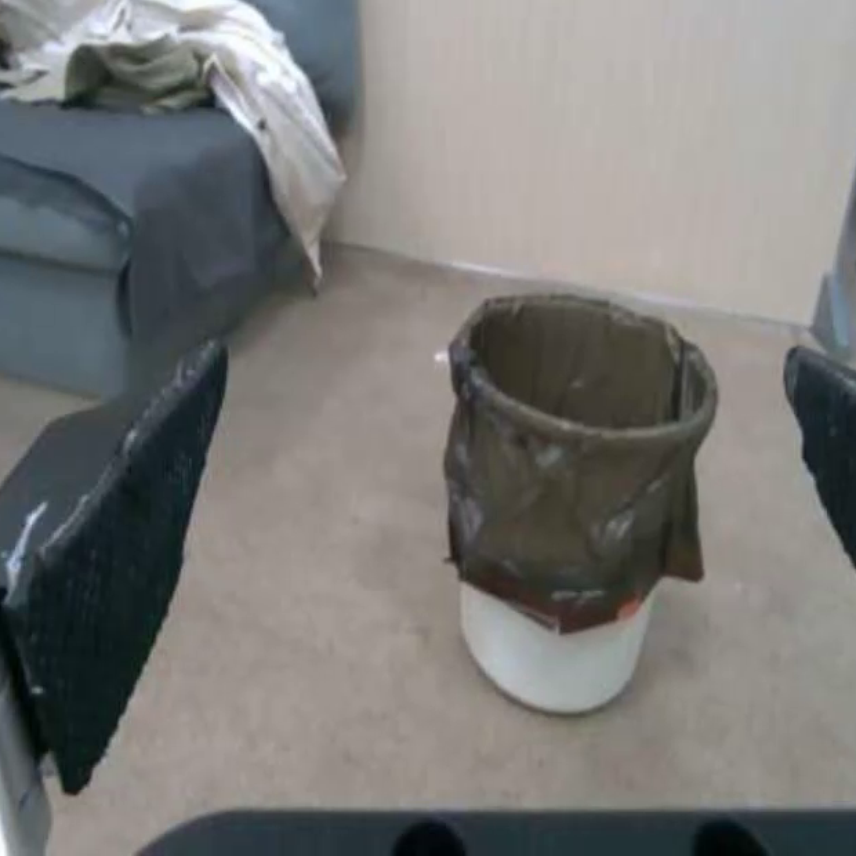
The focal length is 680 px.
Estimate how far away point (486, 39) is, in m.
1.46
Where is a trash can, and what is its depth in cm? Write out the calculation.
Pixel: (569, 550)
Edge pixels: (449, 497), (696, 510)
Apparent span = sqrt((696 - 449)^2 + (510 - 497)^2) = 247 px
True span: about 22.8 cm
Depth = focal length * true span / apparent span = 680 * 22.8 / 247 = 62.8 cm
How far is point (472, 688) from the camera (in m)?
0.66
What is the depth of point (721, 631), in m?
0.76
